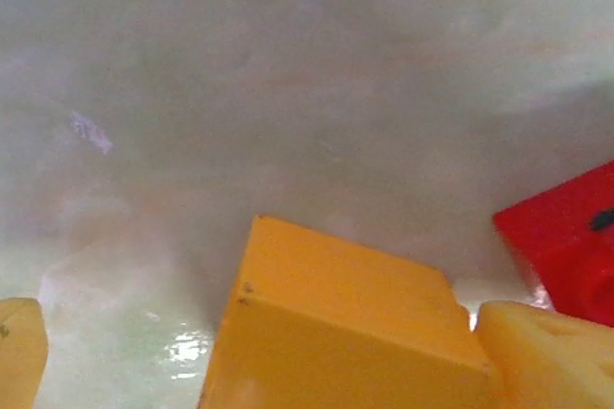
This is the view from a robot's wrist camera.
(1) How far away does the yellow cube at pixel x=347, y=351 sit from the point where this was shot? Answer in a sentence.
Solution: The image puts the yellow cube at pixel x=347, y=351 at a depth of 0.078 m.
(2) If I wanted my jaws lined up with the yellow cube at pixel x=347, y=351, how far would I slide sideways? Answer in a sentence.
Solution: Relative to the jaws, the side-to-side position of the yellow cube at pixel x=347, y=351 is 0.013 m to the right.
